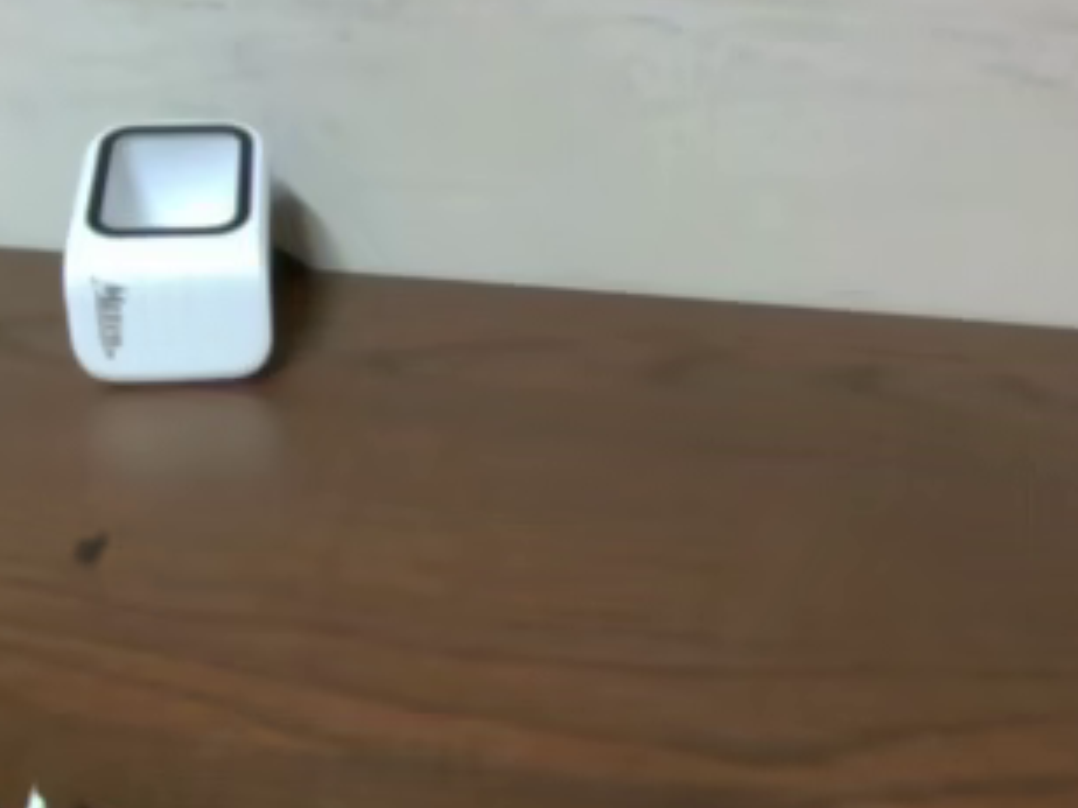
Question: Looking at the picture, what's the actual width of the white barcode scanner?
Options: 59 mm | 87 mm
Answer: 87 mm

